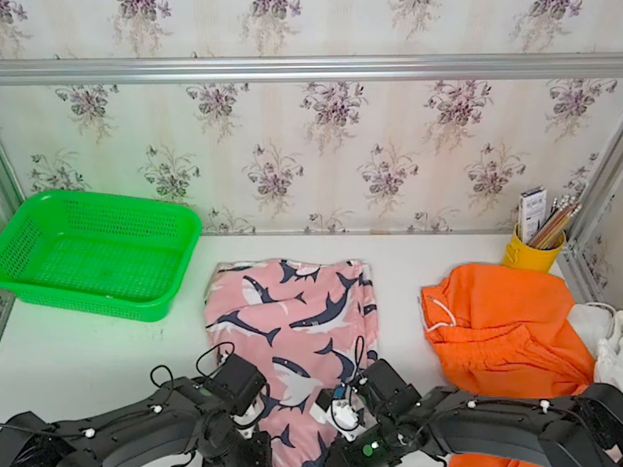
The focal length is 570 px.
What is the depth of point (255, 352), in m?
1.03
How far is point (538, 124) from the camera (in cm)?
109.0
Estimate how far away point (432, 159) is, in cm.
114.3
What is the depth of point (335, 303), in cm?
111.7
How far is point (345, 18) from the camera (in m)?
0.94
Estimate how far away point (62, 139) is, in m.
1.09
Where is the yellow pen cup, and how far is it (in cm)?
(517, 253), 108.3 cm
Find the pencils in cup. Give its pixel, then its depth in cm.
(542, 222), 109.0 cm
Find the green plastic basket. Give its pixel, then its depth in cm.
(109, 255), 118.7 cm
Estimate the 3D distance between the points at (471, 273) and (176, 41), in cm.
69.2
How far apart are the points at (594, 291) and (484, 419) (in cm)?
75.0
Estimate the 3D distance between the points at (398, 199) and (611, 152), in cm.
41.2
